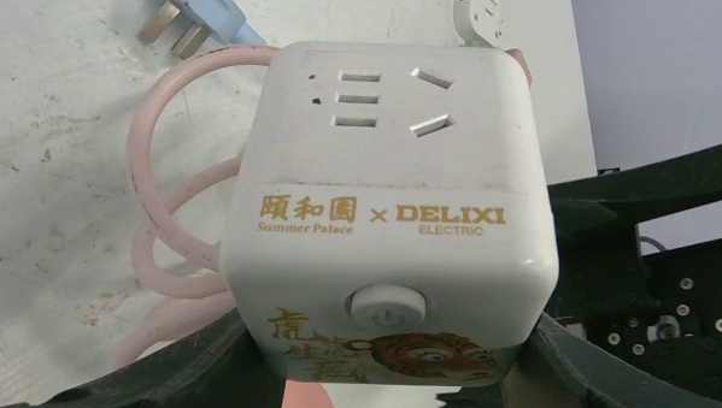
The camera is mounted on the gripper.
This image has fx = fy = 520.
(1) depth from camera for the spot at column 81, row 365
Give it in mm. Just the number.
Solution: 218
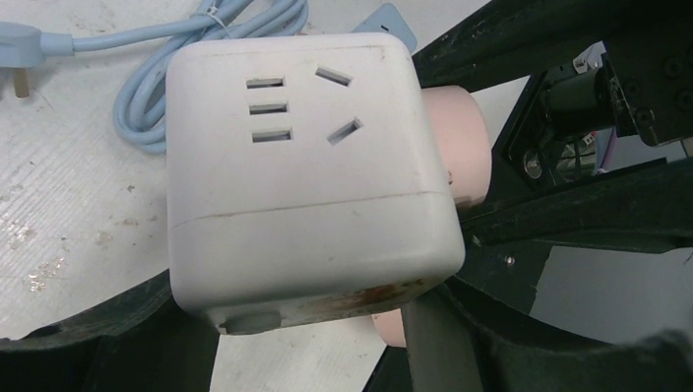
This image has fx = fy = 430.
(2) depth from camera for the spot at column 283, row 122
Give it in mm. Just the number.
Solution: 84
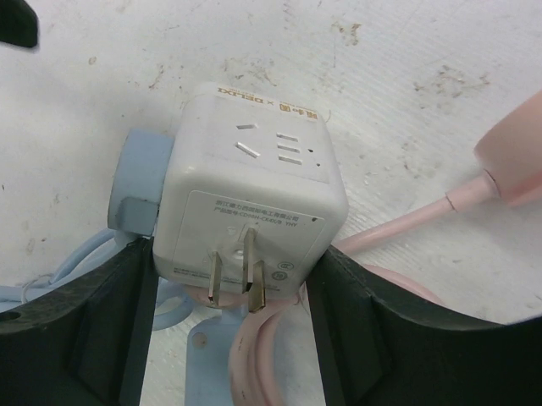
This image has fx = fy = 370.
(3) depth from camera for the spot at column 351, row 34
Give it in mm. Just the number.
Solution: 233
